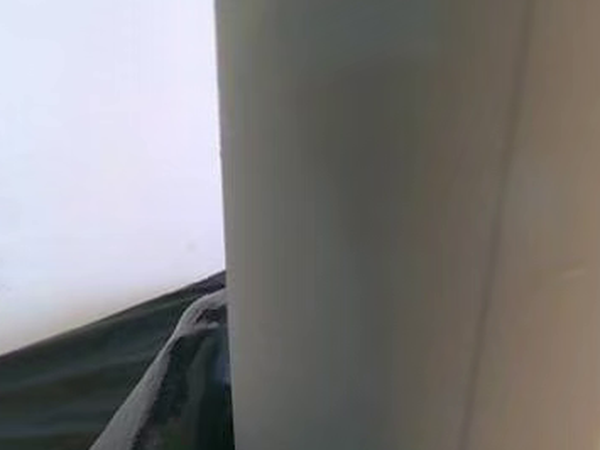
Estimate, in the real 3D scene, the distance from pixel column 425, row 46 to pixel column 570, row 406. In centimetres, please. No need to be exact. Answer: ~3 cm
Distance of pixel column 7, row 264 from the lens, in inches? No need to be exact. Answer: ~22 in
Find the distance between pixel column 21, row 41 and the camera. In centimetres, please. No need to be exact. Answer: ~54 cm
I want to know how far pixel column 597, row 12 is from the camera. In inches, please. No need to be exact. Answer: ~2 in
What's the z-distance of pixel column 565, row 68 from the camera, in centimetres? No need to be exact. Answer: ~5 cm
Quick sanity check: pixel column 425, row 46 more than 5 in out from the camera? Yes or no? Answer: no
